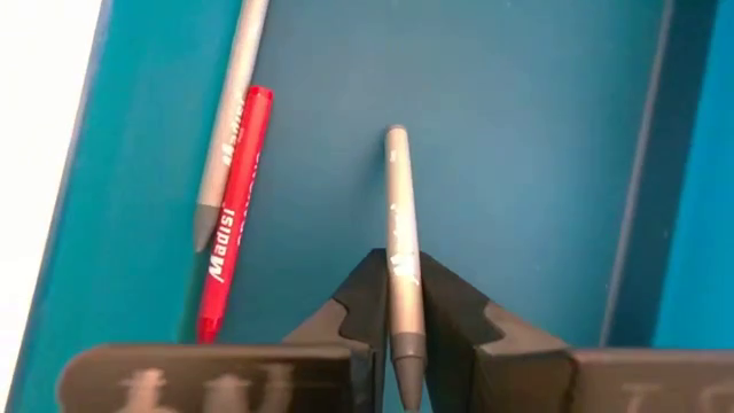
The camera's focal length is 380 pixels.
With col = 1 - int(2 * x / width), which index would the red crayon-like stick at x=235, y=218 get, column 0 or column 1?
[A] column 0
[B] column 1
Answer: [B]
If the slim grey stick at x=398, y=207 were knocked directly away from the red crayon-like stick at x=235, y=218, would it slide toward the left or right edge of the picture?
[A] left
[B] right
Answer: [B]
